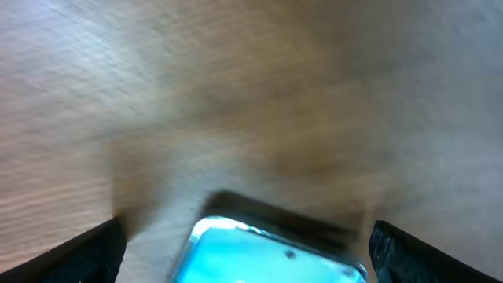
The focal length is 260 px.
<question>To point the jaws dead-on at the phone, how much should they move horizontally and vertically in the gripper's own frame? A rough figure will do.</question>
<answer>Left 0.01 m / down 0.01 m</answer>
